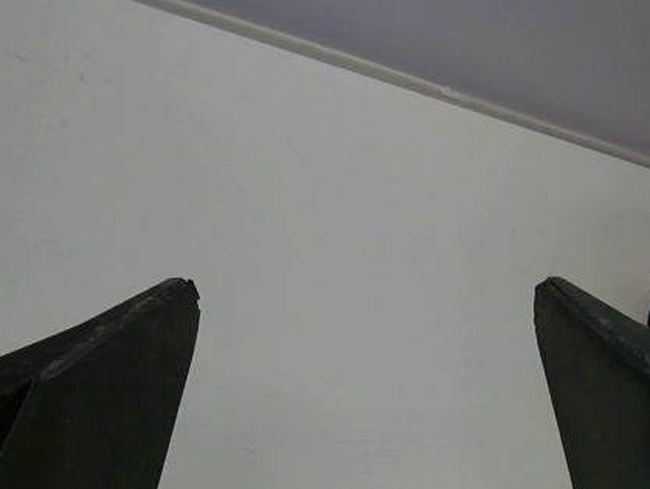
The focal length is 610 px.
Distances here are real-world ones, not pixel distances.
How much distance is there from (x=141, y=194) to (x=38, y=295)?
118 millimetres

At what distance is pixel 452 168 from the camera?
685 mm

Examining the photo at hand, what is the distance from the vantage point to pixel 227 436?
0.433 m

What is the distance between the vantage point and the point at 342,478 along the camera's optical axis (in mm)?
443

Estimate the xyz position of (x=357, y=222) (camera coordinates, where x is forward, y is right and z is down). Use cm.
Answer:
(58.6, 3.3, -2.1)

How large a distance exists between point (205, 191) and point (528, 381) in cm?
33.9

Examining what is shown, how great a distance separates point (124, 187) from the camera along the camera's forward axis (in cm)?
51.9

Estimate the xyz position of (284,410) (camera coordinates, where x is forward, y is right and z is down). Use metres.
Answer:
(0.457, -0.028, 0.122)

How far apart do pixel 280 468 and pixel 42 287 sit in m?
0.209

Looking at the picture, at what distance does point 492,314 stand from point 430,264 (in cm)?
7.7

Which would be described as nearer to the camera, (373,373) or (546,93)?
(373,373)

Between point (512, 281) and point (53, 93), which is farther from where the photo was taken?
point (512, 281)

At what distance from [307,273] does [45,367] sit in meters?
0.440

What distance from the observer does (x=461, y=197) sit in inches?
26.08

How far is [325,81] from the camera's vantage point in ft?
2.275

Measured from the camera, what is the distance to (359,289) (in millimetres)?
542

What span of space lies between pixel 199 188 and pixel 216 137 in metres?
0.067

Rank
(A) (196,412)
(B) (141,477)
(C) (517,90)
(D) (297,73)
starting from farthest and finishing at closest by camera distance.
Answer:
(C) (517,90) → (D) (297,73) → (A) (196,412) → (B) (141,477)

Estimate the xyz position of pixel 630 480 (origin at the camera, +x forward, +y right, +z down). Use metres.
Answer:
(0.091, 0.048, 0.037)

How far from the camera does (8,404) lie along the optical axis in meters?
0.082

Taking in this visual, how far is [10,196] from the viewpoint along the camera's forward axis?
0.480 m

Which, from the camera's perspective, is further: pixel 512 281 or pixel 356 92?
pixel 356 92

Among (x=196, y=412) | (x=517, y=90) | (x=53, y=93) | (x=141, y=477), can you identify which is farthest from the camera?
(x=517, y=90)
